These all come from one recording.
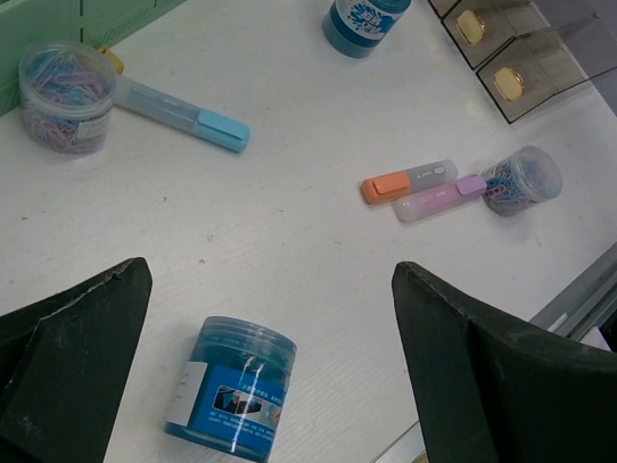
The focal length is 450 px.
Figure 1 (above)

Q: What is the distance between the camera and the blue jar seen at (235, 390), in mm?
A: 249 mm.
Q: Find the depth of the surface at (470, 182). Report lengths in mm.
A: 462 mm.
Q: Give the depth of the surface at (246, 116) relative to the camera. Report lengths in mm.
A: 391 mm.
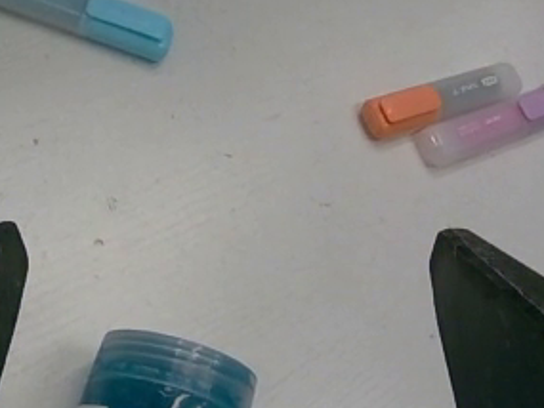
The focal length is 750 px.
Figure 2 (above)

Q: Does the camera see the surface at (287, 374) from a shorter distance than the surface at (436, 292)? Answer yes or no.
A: No.
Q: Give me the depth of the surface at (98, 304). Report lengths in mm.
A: 329 mm.
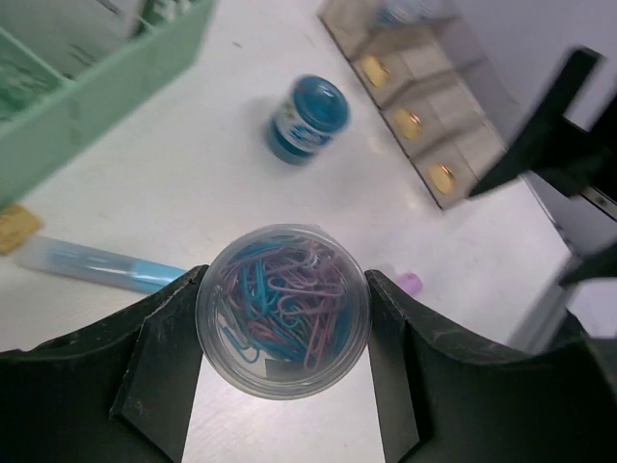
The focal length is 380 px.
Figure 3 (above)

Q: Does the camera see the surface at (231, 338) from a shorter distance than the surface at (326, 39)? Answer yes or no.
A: Yes.
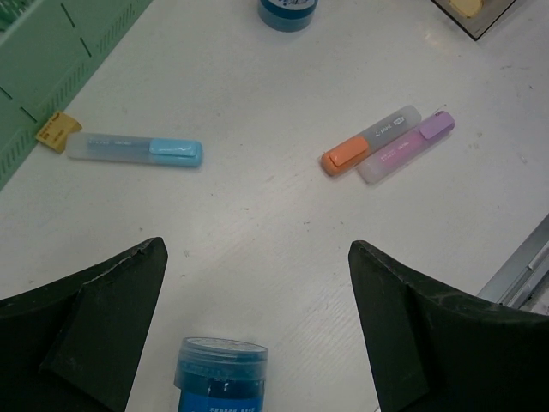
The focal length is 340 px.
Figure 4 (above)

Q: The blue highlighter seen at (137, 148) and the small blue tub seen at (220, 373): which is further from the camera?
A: The blue highlighter.
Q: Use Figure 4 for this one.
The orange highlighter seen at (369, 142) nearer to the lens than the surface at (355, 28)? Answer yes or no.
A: Yes.
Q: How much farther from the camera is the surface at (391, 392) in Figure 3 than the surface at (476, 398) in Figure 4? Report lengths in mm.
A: 42 mm.
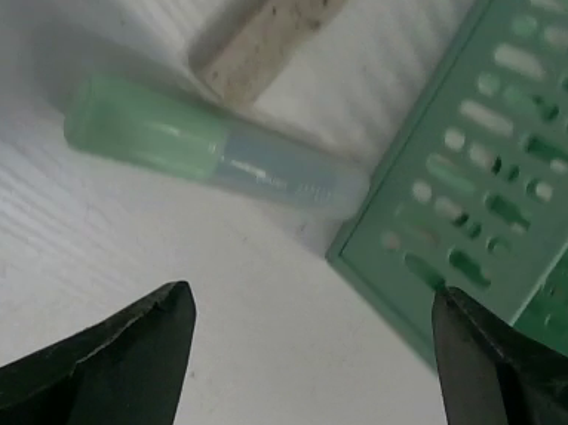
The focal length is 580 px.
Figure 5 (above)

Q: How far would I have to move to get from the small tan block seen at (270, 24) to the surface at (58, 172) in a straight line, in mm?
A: 80 mm.
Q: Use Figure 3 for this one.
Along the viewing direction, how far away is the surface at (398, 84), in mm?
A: 461 mm.
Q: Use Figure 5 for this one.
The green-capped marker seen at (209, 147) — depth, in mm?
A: 187 mm.
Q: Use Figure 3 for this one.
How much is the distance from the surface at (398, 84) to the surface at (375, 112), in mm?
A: 54 mm.
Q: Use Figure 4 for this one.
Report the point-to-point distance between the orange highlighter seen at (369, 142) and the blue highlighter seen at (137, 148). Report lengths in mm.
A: 216 mm.
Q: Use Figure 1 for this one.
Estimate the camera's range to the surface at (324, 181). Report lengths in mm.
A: 403 mm.
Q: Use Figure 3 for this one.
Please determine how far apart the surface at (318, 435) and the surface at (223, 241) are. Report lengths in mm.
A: 188 mm.
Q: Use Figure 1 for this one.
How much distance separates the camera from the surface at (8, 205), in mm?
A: 284 mm.
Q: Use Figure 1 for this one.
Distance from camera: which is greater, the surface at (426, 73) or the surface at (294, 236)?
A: The surface at (426, 73).
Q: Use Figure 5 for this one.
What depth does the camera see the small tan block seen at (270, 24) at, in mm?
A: 182 mm.
